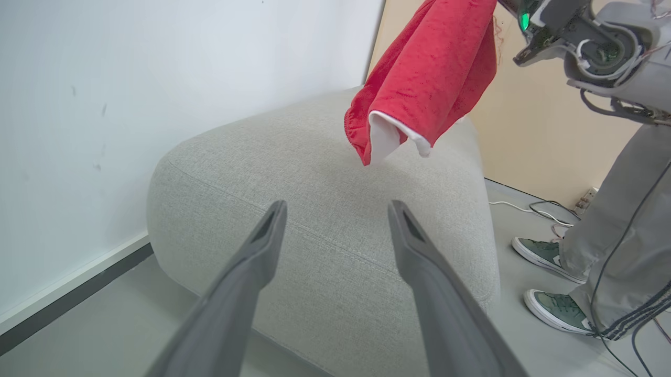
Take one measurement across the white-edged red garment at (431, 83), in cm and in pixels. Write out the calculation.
Actual size ≈ 11.9 cm
Edge pixels: (386, 49), (469, 112)
Size in pixels = √((469 − 386)² + (112 − 49)²) = 104 px
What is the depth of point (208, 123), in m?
0.597
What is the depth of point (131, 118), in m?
0.435
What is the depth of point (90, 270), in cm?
45.2
